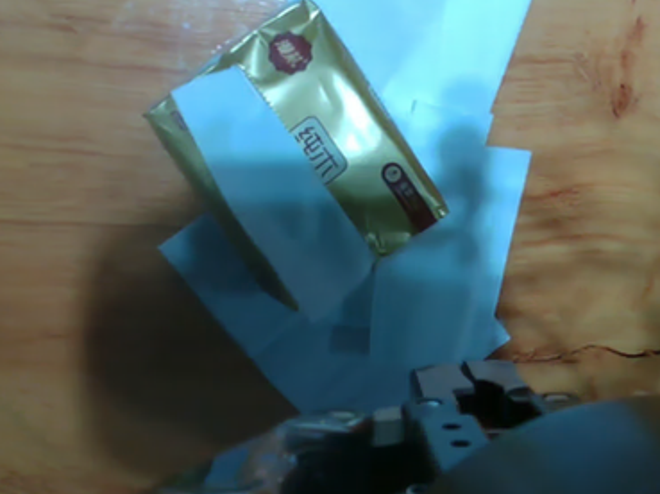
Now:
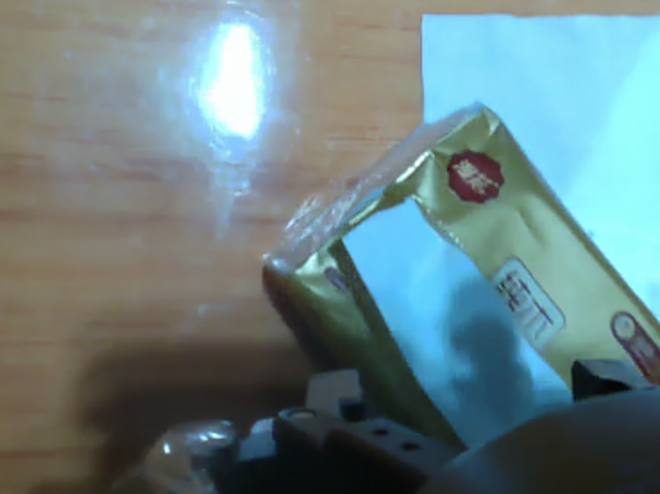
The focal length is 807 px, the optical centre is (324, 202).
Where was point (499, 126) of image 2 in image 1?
[318, 14]
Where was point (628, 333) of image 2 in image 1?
[395, 178]
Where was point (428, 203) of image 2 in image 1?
[250, 70]
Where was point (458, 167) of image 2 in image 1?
[279, 44]
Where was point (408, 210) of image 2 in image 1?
[234, 74]
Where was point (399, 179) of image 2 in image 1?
[232, 50]
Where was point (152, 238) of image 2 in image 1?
[68, 75]
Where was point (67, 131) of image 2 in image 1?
out of view
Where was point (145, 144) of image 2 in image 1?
[64, 1]
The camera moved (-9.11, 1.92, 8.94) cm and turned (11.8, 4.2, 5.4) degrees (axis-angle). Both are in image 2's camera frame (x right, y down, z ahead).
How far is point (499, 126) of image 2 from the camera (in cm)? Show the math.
In image 1: (318, 14)
Lens distortion: small
Without the rotation = (318, 14) rotated by (-11.8, -4.2, -5.4) degrees = (250, 187)
Parallax in x = 250 − 499 = -249 px
Pixels from centre = 250 − 324 = -74 px
Depth = (focal length × move right − pixels from centre × move ahead) / parallax = (807 × (-9.11) − (-74) × 8.94) / (-249) = (-7351.77 − (-661.56)) / (-249) = -6690.21 / (-249) = 26.9 cm
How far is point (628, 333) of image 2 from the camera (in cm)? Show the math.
In image 1: (395, 178)
Lens distortion: small
Without the rotation = (395, 178) rotated by (-11.8, -4.2, -5.4) degrees = (341, 341)
Parallax in x = 341 − 628 = -287 px
Pixels from centre = 341 − 324 = 17 px
Depth = (focal length × move right − pixels from centre × move ahead) / parallax = (807 × (-9.11) − 17 × 8.94) / (-287) = (-7351.77 − 151.98) / (-287) = -7503.75 / (-287) = 26.1 cm
